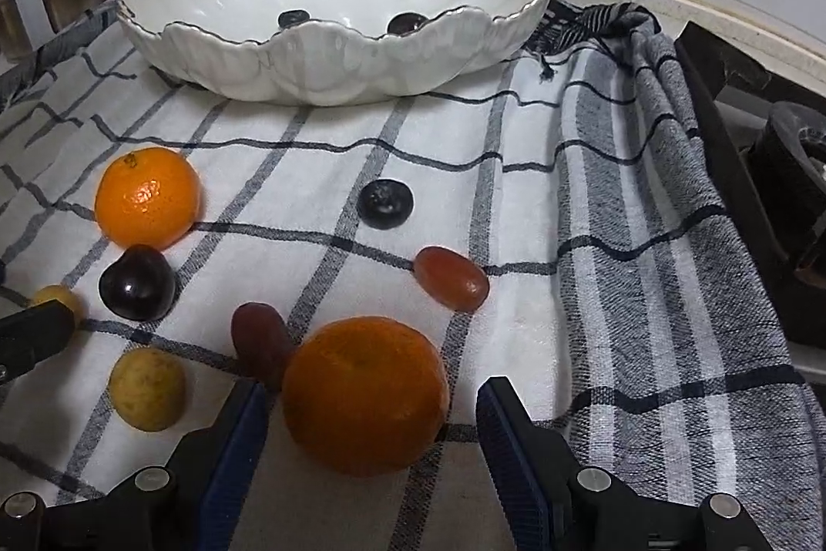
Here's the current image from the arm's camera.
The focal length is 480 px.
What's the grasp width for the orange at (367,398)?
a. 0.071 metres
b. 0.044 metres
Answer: b
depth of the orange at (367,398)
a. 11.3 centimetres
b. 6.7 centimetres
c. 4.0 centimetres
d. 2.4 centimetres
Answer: a
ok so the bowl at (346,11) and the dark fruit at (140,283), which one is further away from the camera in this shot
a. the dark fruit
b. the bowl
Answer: b
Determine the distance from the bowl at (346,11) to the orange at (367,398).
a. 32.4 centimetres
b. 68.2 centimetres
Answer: a
